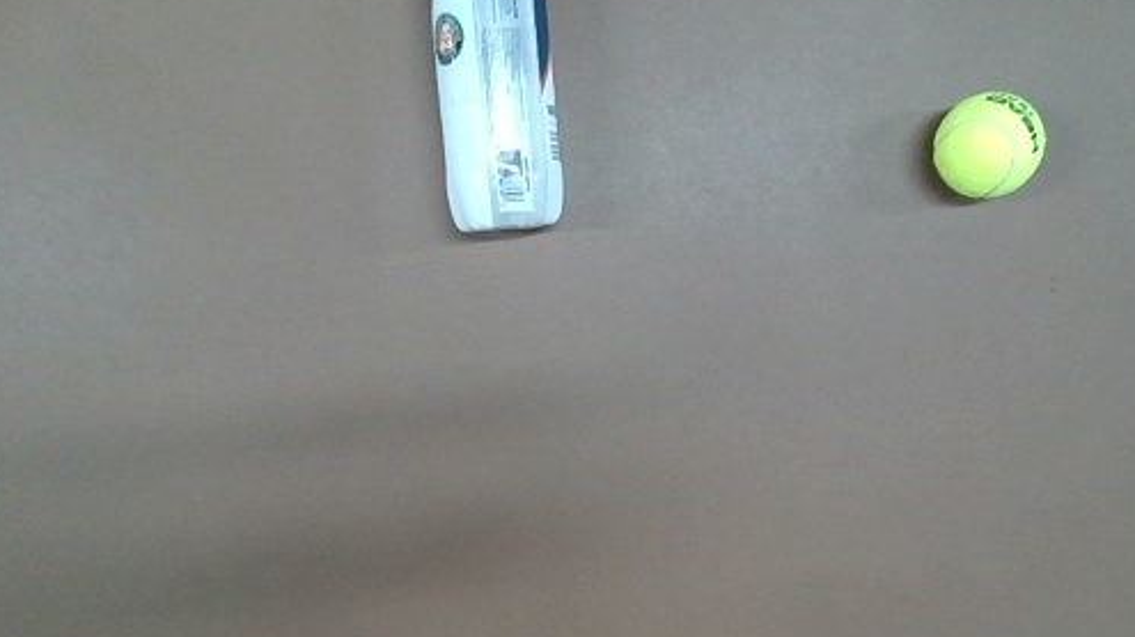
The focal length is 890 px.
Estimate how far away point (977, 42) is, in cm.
59.5
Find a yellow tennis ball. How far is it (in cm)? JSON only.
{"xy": [989, 136], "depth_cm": 55.3}
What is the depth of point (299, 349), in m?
0.638
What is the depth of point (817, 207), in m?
0.617
